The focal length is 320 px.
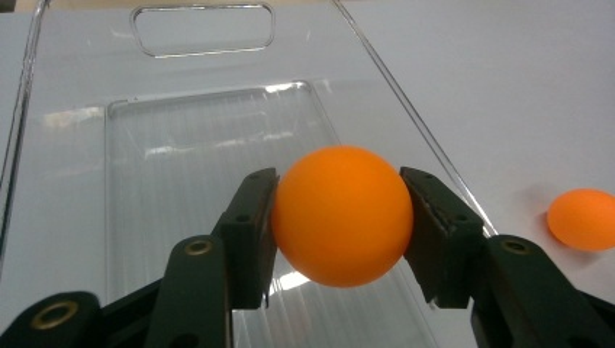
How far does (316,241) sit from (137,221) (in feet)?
0.489

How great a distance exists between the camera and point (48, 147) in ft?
0.644

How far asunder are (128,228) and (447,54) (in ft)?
1.048

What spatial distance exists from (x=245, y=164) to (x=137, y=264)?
8.6 cm

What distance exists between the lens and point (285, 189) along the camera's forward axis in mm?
79

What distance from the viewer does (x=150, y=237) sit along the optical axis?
6.95 inches

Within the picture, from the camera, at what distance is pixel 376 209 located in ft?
0.228

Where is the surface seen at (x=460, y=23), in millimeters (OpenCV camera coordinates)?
(173, -170, 354)

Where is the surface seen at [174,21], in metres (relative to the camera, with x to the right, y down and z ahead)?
(-0.119, -0.137, 0.279)

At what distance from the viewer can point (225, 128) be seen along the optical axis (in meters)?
0.225

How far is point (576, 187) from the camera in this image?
0.246 metres

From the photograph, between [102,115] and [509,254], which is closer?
[509,254]

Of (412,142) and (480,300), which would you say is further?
(412,142)

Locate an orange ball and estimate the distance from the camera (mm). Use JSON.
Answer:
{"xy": [343, 215], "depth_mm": 69}

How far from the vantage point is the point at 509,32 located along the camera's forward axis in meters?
0.360

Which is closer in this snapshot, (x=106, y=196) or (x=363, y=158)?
(x=363, y=158)

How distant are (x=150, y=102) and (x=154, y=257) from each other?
11.7 cm

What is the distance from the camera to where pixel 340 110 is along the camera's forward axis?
0.252 metres
